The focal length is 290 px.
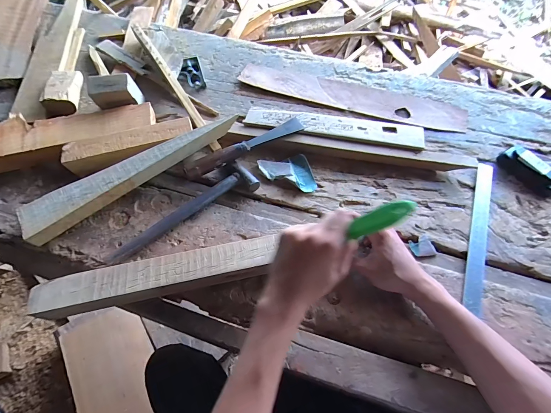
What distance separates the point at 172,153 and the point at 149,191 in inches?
3.62

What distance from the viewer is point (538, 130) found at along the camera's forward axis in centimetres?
58.4

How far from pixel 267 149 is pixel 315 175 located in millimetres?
108

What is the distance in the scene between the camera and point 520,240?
0.47 metres

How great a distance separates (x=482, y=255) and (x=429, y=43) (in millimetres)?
1339

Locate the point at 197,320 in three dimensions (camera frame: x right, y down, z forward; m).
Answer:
(-0.119, 0.174, 0.437)

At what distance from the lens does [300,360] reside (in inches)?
14.75

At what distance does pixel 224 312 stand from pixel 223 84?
0.50 meters

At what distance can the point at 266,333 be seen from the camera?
31.8 centimetres

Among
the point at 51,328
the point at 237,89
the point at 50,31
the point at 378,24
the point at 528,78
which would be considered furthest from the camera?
the point at 528,78

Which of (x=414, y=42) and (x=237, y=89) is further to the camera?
(x=414, y=42)

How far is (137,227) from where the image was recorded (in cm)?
48.3

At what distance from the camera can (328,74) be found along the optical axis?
680 mm

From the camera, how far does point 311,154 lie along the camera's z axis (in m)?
0.55

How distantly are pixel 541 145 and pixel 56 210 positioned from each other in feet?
2.94

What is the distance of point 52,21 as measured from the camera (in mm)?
769

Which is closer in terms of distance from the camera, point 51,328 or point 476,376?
point 476,376

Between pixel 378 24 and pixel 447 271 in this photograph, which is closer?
pixel 447 271

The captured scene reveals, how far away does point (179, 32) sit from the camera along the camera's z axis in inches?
29.94

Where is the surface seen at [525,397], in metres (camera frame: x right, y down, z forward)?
(0.265, 0.202, 0.304)

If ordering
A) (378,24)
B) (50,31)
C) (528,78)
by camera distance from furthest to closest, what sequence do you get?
(528,78) → (378,24) → (50,31)

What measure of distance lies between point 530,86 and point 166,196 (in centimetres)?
221.9

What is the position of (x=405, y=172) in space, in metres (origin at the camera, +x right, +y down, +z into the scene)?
(0.244, -0.063, 0.539)
